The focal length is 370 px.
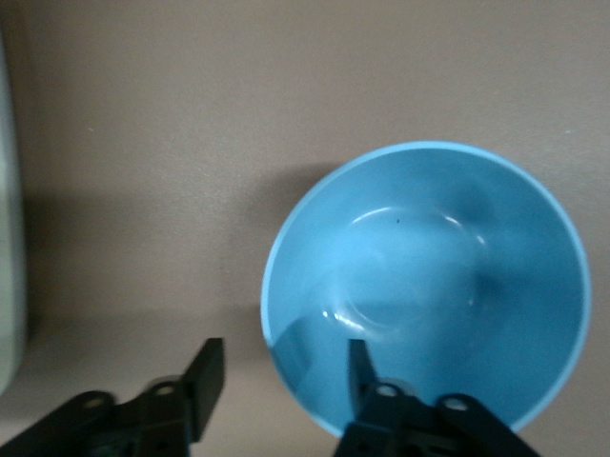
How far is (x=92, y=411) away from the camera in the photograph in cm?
10.5

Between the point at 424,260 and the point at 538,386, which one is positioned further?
the point at 424,260

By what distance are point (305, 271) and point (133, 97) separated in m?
0.13

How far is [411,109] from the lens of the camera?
19.7 cm

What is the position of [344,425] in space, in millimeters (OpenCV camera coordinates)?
(15, 81, 154)

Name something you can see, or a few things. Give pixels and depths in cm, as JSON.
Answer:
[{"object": "blue bowl", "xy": [429, 287], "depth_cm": 20.1}]

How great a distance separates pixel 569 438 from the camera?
216mm

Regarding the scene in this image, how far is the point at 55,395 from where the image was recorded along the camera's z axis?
21.0 cm

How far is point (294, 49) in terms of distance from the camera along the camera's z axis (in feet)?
0.63

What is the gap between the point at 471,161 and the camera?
157 mm

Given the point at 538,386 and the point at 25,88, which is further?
the point at 25,88

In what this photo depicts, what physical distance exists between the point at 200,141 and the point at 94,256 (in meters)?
0.09

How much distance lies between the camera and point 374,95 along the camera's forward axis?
7.71 inches

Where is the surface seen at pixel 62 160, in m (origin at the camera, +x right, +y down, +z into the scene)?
(-0.132, -0.039, 0.197)

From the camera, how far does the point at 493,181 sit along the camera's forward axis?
0.16 m

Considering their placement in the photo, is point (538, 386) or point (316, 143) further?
point (316, 143)

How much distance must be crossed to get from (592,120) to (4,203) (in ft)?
0.99

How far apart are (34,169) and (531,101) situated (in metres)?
0.27
